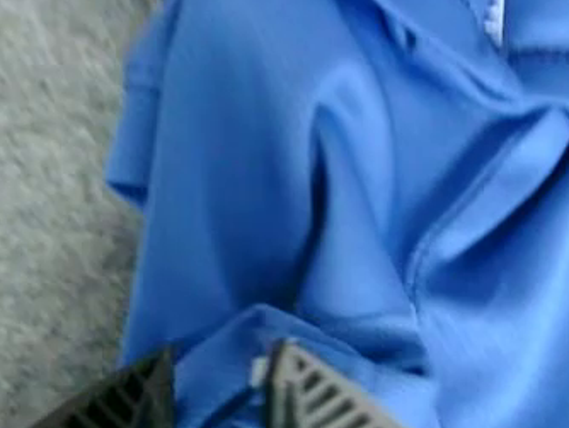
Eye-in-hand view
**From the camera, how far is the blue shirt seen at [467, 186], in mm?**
I'd say 145 mm.

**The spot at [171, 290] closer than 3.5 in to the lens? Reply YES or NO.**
NO

